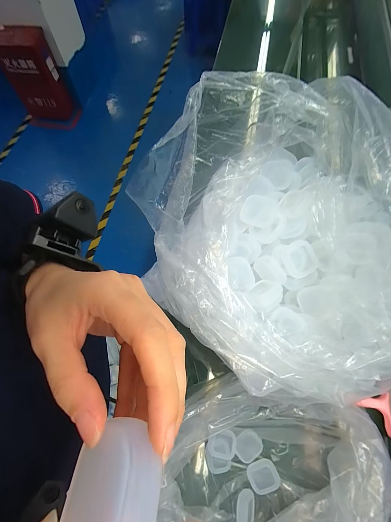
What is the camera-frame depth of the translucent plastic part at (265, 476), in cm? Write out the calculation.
Edge pixels: (257, 460), (271, 492)
Actual size across the view ≈ 6.7 cm
Size in the image = √((271 - 257)² + (492 - 460)²) = 35 px
Focal length ≈ 230 px
Depth = focal length · actual size / size in the image = 230 · 6.7 / 35 = 44.0 cm
